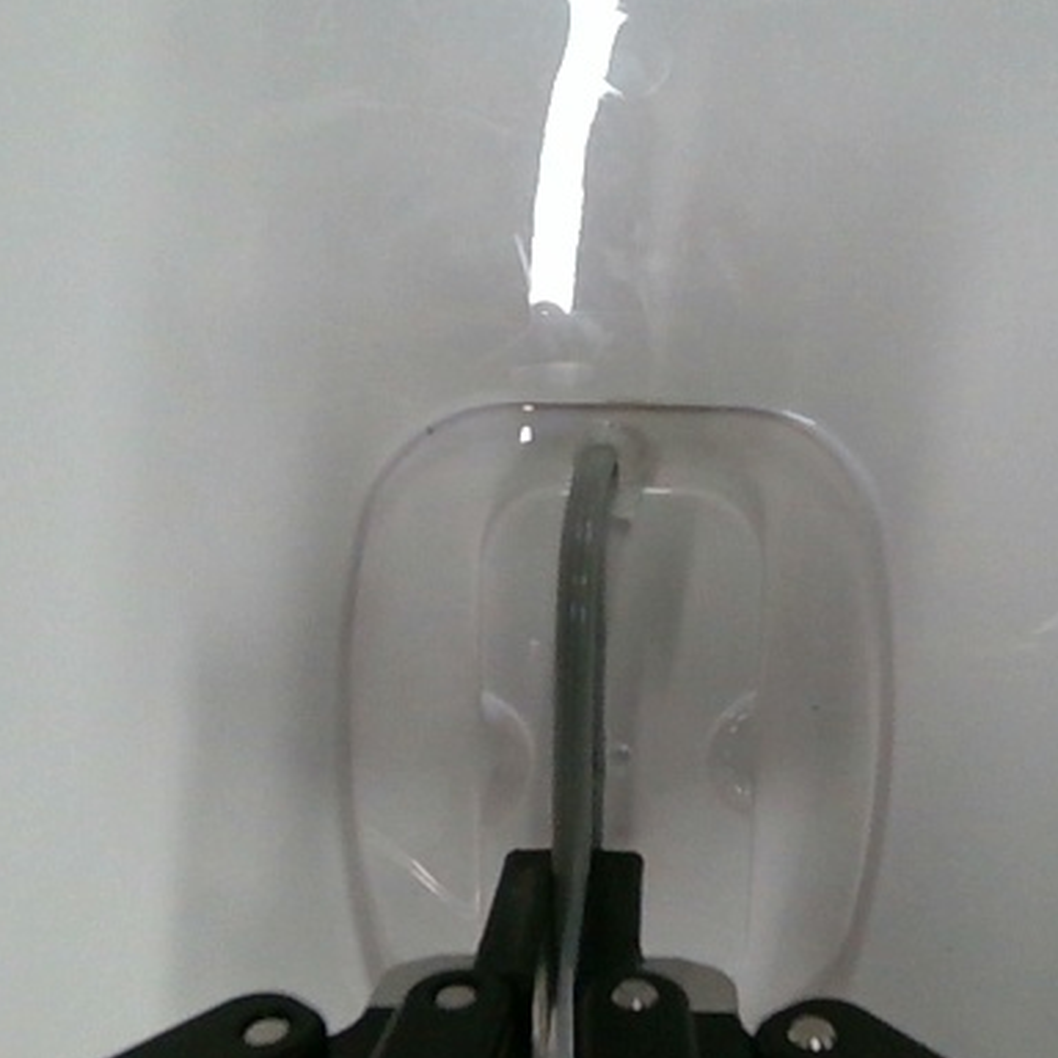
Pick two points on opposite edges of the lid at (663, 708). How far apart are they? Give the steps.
True span ≈ 10.0 cm
Opposite edges: (343, 694), (888, 719)
Apparent span = √((888 - 343)² + (719 - 694)²) = 546 px
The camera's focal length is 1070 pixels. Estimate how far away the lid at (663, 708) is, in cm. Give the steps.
Distance = focal length × true span / apparent span = 1070 × 10.0 / 546 = 19.6 cm
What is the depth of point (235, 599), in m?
0.19
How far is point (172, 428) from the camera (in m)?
0.18
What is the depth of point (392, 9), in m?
0.18
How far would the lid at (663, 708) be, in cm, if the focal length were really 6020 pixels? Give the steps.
Distance = focal length × true span / apparent span = 6020 × 10.0 / 546 = 110.3 cm
